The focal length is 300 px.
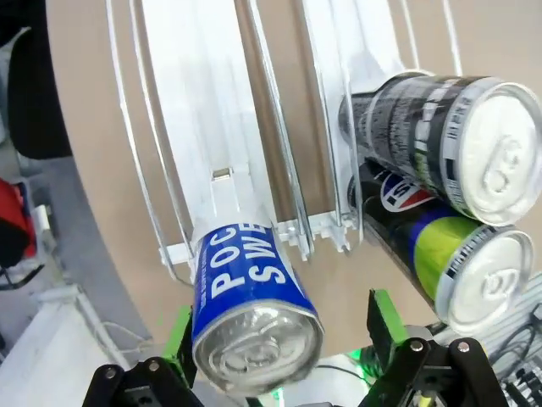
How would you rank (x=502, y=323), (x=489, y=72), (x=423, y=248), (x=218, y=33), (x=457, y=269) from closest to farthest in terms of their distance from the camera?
(x=457, y=269), (x=423, y=248), (x=218, y=33), (x=489, y=72), (x=502, y=323)

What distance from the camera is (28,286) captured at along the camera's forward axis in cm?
121.4

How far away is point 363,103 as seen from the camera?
168 millimetres

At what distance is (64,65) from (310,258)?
0.862 ft

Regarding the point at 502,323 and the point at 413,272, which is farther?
the point at 502,323

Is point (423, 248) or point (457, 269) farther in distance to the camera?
point (423, 248)

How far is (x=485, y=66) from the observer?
21.1 centimetres

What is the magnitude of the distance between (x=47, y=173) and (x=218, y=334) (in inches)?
53.30

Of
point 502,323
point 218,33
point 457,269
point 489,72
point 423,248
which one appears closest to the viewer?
point 457,269

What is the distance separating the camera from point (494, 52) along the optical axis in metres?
0.206

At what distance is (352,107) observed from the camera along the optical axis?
18.8 cm

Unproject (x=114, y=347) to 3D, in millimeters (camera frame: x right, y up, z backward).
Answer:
(-853, -671, -1361)

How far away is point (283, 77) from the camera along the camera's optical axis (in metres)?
0.203

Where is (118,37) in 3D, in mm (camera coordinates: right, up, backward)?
(-117, 135, -178)

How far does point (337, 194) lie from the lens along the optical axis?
235 mm

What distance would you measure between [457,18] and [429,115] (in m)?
0.194

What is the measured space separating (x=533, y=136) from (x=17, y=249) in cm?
141.7

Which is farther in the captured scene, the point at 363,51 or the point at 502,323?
the point at 502,323

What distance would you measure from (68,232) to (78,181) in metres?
0.255

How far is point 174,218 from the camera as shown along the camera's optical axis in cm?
23.4

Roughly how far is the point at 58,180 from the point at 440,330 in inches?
55.21

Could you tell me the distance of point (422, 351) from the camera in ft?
0.294

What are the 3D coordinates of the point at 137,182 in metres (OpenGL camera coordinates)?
(-0.108, 0.029, -0.221)
